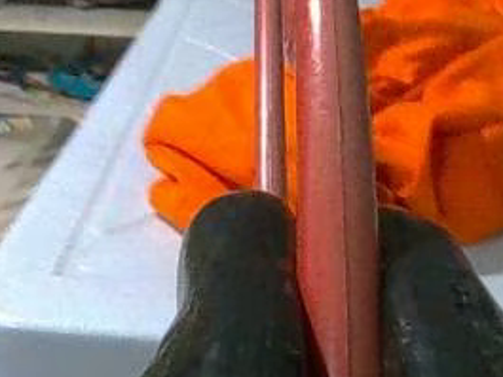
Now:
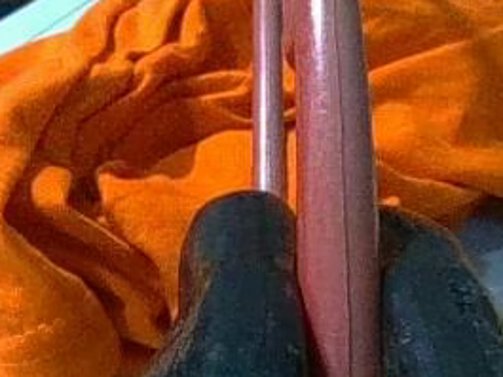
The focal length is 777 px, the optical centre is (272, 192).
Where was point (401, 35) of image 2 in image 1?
[456, 44]
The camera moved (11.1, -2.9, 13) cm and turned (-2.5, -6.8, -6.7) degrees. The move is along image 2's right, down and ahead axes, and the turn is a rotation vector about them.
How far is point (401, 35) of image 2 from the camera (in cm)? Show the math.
Same point in image 1: (456, 44)
Lens distortion: small
Corrected for the turn = (456, 44) rotated by (2.5, 6.8, 6.7) degrees = (578, 31)
Shift in x = 578 - 401 = 177 px
Pixels from centre = 578 - 272 = 306 px
Depth = (focal length * move right - pixels from centre * move ahead) / shift = (777 * 11.1 - 306 * 13) / 177 = (8624.7 - 3978) / 177 = 4646.7 / 177 = 26.3 cm
